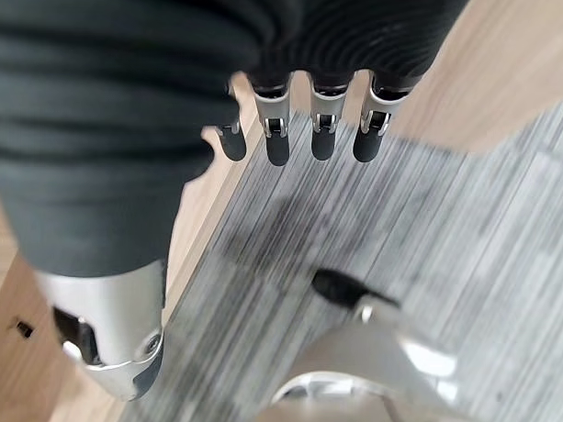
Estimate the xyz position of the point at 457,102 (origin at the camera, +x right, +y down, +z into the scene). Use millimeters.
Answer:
(251, -155, 435)

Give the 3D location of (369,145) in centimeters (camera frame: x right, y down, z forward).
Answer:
(4.9, -3.6, 16.6)

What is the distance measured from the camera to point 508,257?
580 millimetres

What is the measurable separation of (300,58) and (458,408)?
71.0 cm

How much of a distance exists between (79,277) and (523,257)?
0.729 m

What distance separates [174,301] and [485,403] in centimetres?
64.8

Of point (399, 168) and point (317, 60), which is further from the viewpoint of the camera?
point (399, 168)

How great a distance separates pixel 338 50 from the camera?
0.076m

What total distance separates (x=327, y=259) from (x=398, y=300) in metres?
0.161

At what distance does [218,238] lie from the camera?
0.662 meters

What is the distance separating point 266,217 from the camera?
652mm

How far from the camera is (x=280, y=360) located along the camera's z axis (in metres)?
0.609

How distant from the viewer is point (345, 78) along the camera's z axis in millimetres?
121

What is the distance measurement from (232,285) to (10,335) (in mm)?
513

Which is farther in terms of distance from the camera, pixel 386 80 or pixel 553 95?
pixel 553 95

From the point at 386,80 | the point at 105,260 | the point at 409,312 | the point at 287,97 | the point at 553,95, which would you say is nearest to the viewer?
the point at 105,260

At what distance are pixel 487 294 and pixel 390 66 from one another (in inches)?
25.33

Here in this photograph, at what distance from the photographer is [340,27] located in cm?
6.8

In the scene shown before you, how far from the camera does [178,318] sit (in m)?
0.651

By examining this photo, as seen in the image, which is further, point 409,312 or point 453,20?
point 409,312

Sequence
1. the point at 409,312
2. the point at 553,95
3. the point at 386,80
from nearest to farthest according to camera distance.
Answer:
the point at 386,80
the point at 553,95
the point at 409,312

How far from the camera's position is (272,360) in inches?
24.09

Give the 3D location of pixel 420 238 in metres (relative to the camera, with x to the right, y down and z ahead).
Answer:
(0.281, 0.057, 0.604)
